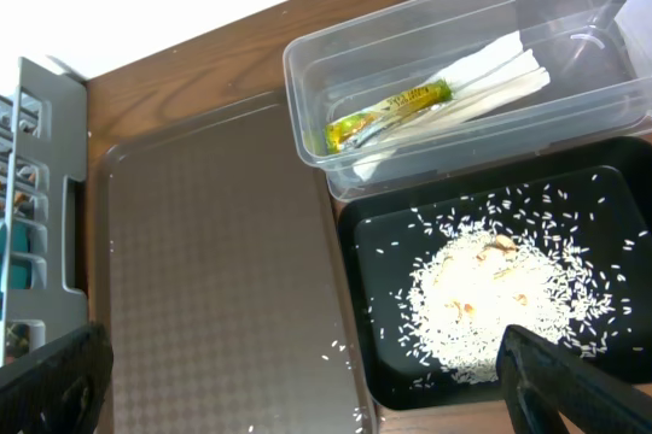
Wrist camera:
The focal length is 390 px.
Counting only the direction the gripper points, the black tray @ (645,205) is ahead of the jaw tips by 23.7 cm.
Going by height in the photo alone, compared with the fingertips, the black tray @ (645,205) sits higher.
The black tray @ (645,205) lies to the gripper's right.
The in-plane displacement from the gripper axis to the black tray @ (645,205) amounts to 29.5 cm right and 6.0 cm down.
